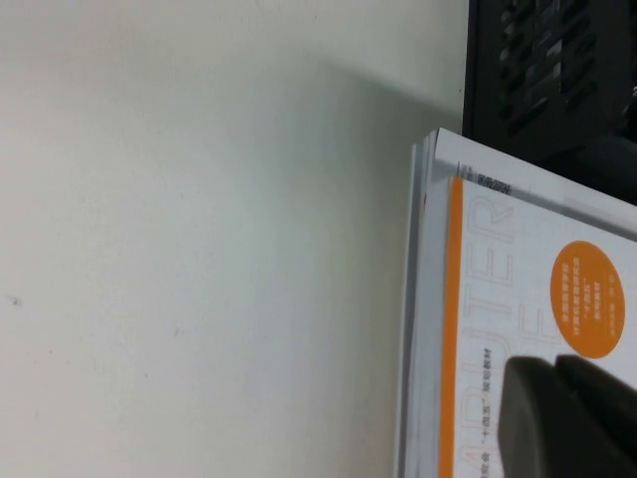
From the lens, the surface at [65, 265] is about 23.8 cm away.
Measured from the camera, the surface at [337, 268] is 30.4 cm away.
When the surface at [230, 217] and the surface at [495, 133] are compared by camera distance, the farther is the surface at [495, 133].
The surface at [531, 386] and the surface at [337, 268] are 20.9 cm apart.
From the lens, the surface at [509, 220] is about 28.0 cm away.
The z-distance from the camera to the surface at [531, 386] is 9.6 cm.
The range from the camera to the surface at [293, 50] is 31.4 cm.
